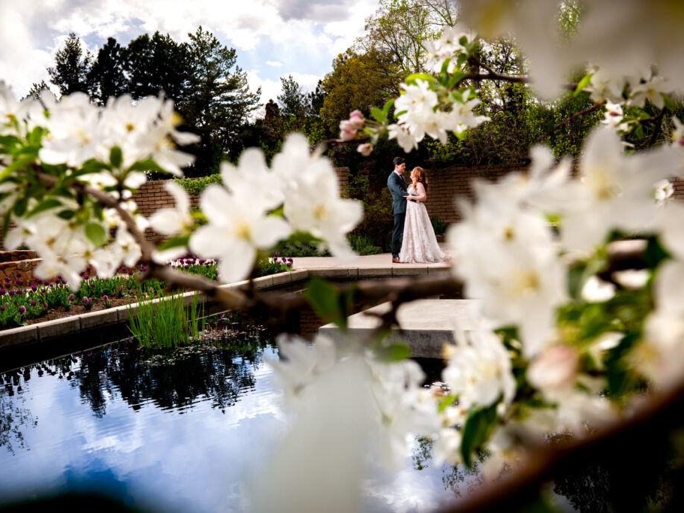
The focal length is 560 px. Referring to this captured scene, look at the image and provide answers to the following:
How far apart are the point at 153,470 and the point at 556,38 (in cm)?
313

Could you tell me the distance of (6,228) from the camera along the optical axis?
3.02ft

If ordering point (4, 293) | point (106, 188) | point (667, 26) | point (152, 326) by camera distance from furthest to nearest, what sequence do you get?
1. point (4, 293)
2. point (152, 326)
3. point (106, 188)
4. point (667, 26)

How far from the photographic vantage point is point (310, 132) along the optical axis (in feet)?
58.6

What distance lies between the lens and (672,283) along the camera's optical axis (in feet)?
1.15

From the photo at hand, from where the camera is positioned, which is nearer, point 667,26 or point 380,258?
point 667,26

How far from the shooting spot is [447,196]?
588 inches

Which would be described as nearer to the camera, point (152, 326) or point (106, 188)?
point (106, 188)

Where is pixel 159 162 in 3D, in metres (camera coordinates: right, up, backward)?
(-0.26, 0.13, -0.81)

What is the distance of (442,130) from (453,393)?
1050mm

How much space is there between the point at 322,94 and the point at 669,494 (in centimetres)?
2642

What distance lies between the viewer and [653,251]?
441 mm

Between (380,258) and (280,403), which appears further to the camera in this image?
(380,258)

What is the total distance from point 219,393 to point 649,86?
11.5 feet

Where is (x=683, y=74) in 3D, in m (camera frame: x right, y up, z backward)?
(0.17, 0.09, -0.28)

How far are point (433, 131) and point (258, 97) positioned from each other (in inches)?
1205

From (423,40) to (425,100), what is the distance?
1422cm

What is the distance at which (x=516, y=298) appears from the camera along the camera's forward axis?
1.33 ft

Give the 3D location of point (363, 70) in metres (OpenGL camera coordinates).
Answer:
(0.69, 6.01, -18.27)

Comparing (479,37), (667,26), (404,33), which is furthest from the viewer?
(404,33)

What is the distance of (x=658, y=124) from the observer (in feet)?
5.83

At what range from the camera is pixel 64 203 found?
2.67 feet

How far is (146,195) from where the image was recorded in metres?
14.4
